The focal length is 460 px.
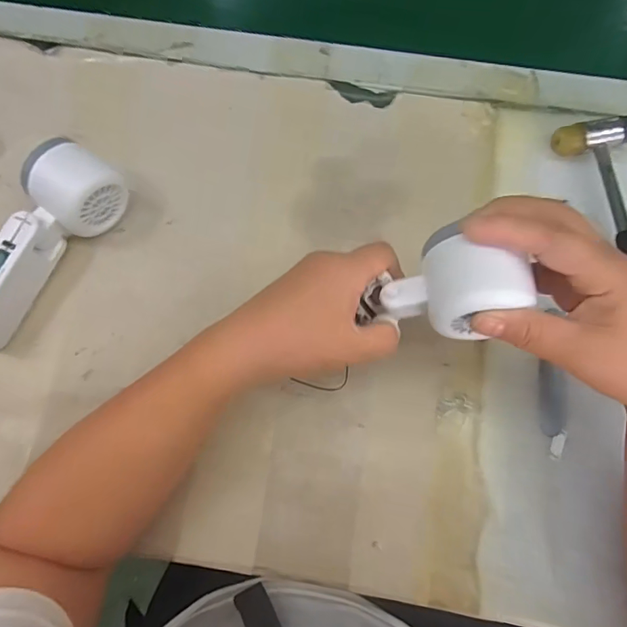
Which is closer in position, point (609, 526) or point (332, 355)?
point (332, 355)

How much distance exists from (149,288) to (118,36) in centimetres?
24.4

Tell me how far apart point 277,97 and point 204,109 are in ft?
0.217

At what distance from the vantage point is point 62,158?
0.348 m

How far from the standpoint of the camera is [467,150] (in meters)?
0.394

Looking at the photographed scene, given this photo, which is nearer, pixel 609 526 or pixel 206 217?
pixel 609 526

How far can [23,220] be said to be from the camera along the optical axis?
0.340 m

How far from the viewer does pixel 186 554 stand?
12.56 inches

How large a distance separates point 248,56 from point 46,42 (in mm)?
184

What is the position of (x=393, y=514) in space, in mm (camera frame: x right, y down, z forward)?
(57, 144, 320)

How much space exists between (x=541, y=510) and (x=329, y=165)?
1.016 feet

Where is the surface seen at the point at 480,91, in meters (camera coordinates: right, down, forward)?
(0.146, -0.192, 0.404)

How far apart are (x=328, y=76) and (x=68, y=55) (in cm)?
23.4

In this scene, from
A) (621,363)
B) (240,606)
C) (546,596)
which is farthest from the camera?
(240,606)

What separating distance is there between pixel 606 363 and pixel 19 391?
0.390 m

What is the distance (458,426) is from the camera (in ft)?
1.096

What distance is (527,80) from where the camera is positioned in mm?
403

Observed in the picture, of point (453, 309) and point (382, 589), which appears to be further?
point (382, 589)

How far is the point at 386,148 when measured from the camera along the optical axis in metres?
0.398

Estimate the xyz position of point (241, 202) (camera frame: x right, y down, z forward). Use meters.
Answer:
(-0.060, -0.093, 0.391)

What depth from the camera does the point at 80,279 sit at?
37.5 cm

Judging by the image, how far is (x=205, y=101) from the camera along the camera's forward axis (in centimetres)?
41.4

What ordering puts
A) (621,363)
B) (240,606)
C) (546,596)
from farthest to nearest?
(240,606), (546,596), (621,363)
